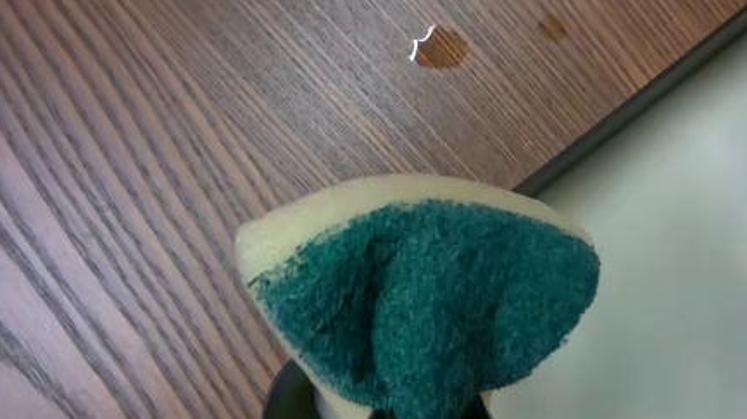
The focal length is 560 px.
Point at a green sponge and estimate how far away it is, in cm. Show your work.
Pixel: (423, 302)
Endpoints: (356, 401), (592, 251)
Size in pixels = √((592 − 356)² + (401 − 251)²) = 280 px
True size ≈ 4.3 cm
Distance = focal length × true size ÷ size in pixels = 560 × 4.3 ÷ 280 = 8.6 cm
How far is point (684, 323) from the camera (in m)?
0.199
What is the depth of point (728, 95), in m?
0.201
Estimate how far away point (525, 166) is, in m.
0.204
